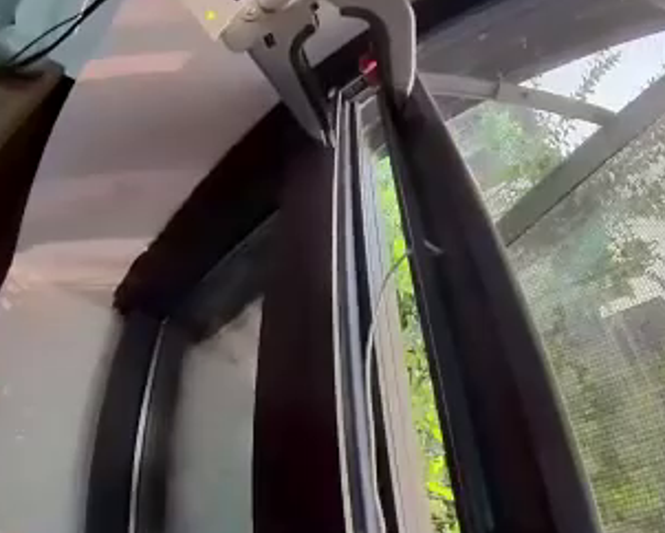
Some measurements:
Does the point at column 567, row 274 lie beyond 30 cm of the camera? Yes.
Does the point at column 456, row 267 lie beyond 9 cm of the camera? Yes.
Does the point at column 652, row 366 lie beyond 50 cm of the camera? No.
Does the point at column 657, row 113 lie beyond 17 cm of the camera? Yes.
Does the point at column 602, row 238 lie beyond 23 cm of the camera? Yes.
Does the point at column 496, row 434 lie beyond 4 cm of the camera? Yes.
